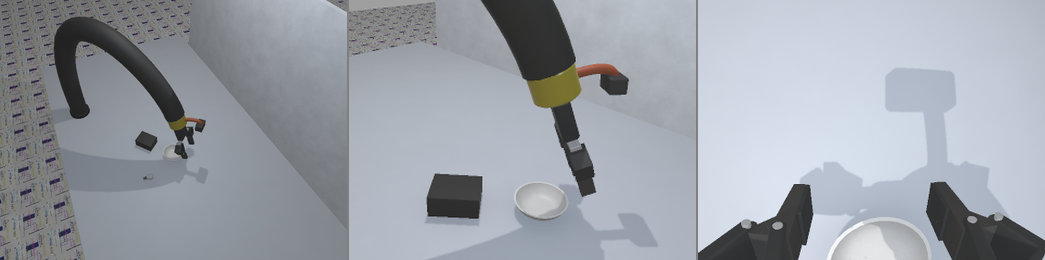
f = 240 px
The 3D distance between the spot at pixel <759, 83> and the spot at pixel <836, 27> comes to 8.4 cm.
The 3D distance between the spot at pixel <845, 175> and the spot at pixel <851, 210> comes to 3.0 cm.
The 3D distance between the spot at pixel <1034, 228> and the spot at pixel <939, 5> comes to 27.1 cm.
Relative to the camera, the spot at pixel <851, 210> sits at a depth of 18.2 cm.
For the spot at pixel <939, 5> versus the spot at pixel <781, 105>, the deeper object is the spot at pixel <939, 5>.
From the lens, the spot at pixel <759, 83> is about 18.0 cm away.
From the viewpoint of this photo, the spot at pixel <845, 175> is 18.5 cm away.
